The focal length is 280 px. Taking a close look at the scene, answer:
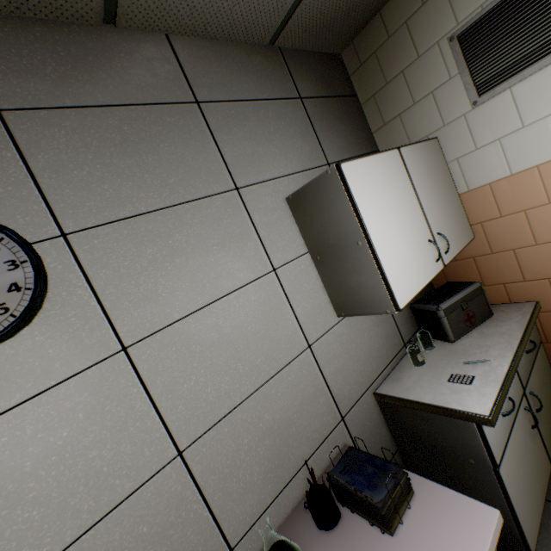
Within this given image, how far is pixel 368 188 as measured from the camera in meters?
1.42

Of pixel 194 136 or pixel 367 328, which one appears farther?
pixel 367 328

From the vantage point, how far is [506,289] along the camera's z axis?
2.08 m

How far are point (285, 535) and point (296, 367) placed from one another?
73 cm

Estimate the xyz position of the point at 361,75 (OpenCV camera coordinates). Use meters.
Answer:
(0.70, -1.63, 2.24)

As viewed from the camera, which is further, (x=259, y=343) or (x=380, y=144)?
(x=380, y=144)

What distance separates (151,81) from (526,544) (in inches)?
116

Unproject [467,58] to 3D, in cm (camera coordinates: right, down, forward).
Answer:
(121, -137, 174)

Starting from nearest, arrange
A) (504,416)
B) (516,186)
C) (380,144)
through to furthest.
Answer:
(504,416)
(516,186)
(380,144)

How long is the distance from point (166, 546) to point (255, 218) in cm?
147

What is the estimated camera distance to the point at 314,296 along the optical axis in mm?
1679

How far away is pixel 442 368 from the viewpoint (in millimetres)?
1703

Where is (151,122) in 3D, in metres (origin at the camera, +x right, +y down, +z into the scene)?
(-0.59, -0.72, 1.30)

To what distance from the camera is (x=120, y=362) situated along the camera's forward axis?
3.50 feet

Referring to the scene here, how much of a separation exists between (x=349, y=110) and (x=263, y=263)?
1.59 meters

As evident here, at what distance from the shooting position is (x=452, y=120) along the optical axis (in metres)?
1.92

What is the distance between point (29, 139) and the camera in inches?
40.5

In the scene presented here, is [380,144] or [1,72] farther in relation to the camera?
[380,144]

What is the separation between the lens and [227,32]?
1.58m

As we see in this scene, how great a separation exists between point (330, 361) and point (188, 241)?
3.49ft

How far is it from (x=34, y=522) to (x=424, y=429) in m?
1.76

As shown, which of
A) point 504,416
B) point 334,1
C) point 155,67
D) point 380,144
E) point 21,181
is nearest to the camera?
point 21,181

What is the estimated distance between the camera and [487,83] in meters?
1.72
